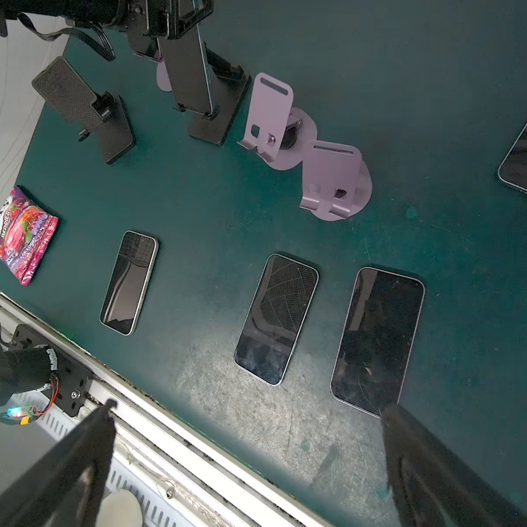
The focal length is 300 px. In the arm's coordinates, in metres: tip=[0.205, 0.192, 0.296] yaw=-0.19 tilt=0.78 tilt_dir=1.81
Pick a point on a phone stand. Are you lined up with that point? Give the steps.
Phone stand: at (337, 176)
Where the gripper would land, going straight down: (335, 353)
Error right in the image: about 0.021 m
Error up in the image: about 0.171 m
Image right, in the arm's axes = (cos(yaw), sin(yaw)) = (cos(-0.19), sin(-0.19)) = (0.982, -0.189)
Image up, in the arm's axes = (-sin(yaw), cos(yaw)) = (0.189, 0.982)
Move = error right * image right + error up * image up = 0.021 * (0.982, -0.189) + 0.171 * (0.189, 0.982) = (0.053, 0.164) m
Goal = tip + move = (0.205, 0.192) + (0.053, 0.164) = (0.258, 0.356) m
Length of the move = sqrt(0.053^2 + 0.164^2) = 0.172 m
Lined up (within 0.02 m)? 0.172 >= 0.02, so no
